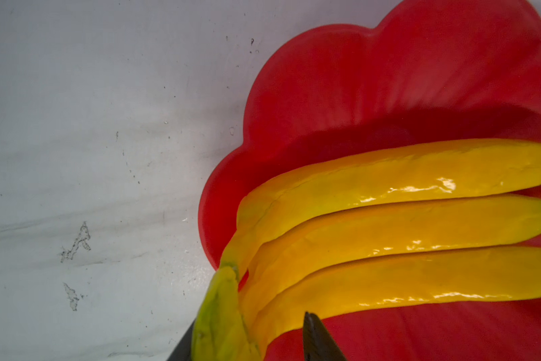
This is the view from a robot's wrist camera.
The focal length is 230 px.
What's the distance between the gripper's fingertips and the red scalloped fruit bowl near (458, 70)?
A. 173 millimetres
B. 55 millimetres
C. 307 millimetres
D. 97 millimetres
A
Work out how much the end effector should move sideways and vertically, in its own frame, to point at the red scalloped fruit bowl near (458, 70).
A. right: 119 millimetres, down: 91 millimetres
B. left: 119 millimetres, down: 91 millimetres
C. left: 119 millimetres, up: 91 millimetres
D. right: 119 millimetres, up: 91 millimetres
D
